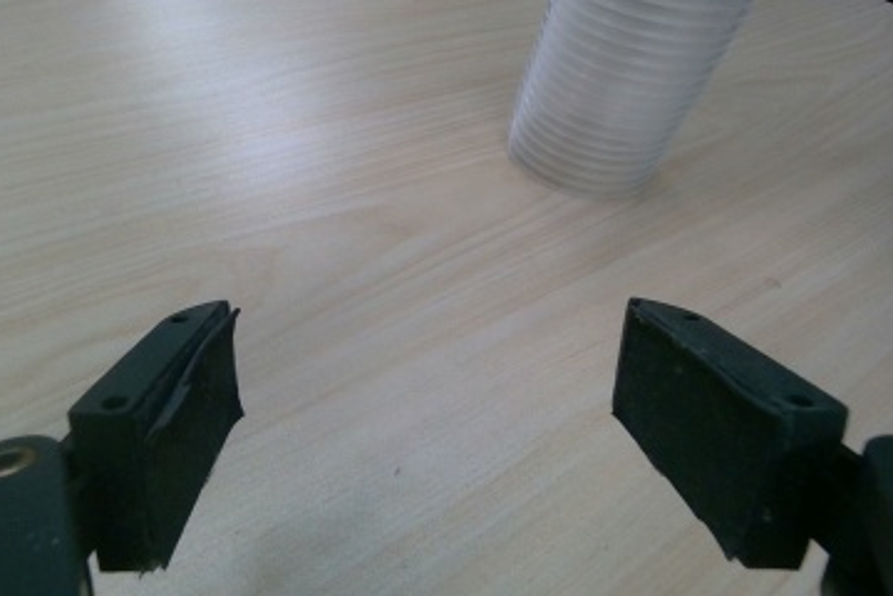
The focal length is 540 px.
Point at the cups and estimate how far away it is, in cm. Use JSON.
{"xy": [623, 95], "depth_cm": 20.2}
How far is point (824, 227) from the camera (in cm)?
24.2
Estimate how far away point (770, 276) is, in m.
0.22
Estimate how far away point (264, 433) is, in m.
0.16
